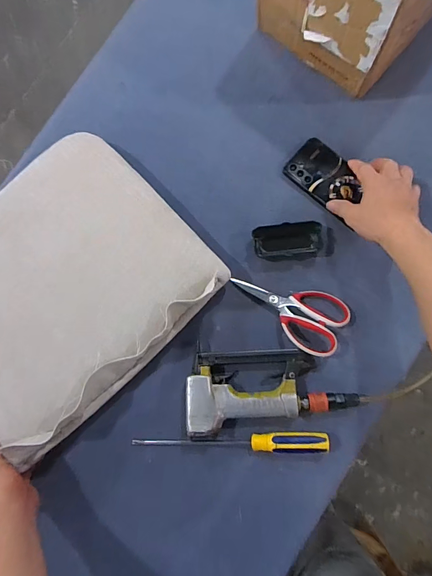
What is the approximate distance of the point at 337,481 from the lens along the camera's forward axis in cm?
55.1

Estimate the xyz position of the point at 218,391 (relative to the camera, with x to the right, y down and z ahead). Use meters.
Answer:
(0.004, 0.157, 0.554)

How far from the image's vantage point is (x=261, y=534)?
1.798 feet

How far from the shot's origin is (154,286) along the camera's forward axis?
55.8cm

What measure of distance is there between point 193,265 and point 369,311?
0.294 metres

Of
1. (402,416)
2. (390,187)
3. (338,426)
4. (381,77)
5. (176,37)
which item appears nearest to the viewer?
(390,187)

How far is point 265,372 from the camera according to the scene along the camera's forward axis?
57.0 centimetres

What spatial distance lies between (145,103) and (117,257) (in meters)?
0.320

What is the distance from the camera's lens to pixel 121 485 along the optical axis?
0.564 metres

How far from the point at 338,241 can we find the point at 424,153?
20.3 cm

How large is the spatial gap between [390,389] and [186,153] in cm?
52.5

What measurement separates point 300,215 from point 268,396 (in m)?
0.292

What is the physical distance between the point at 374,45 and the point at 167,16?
1.317ft

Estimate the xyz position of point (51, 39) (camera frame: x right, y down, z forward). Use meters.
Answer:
(-0.704, -1.065, 1.565)

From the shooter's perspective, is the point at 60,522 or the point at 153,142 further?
the point at 153,142

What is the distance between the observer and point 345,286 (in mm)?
594

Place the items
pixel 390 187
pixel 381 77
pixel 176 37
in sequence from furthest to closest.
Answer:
pixel 176 37
pixel 381 77
pixel 390 187

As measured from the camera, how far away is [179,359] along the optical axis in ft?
1.938

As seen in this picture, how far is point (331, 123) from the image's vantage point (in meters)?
0.626

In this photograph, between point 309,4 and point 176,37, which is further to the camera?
point 176,37

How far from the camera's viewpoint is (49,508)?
57.9cm

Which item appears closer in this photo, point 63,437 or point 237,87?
point 63,437

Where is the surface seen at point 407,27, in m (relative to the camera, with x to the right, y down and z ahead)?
(0.271, -0.369, 0.516)
